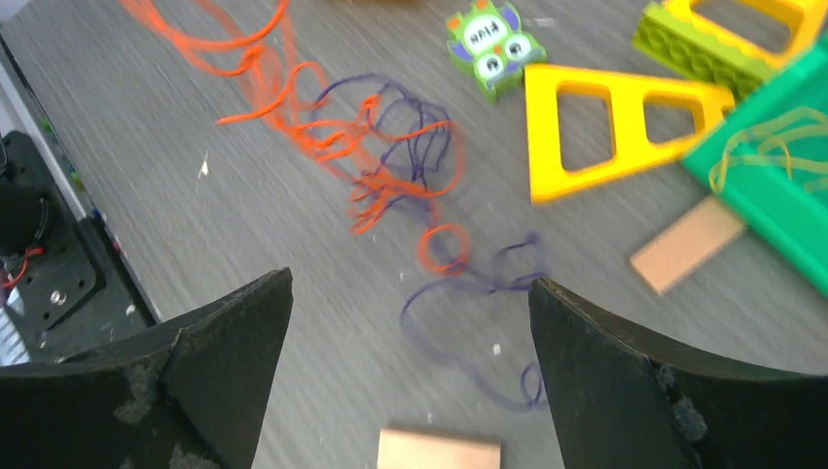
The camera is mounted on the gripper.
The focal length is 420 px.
How far is the owl toy at (493, 44) displaced sideways from the gripper fingers (cm)? No need to be exact. right: 6 centimeters
How far is the yellow triangle at (605, 122) displaced sideways from the gripper fingers (cm)? No need to be exact. right: 13 centimeters
How far is the green bin at (771, 186) displaced sideways from the gripper fingers (cm)? No need to be exact. right: 19 centimeters
How far is the wood block at (688, 244) displaced sideways from the gripper fingers (cm)? No need to be exact. right: 16 centimeters
Tell me how far into the scene the owl toy at (493, 44) sits, measured from the camera. Use cm. No need to be exact. 30 centimeters
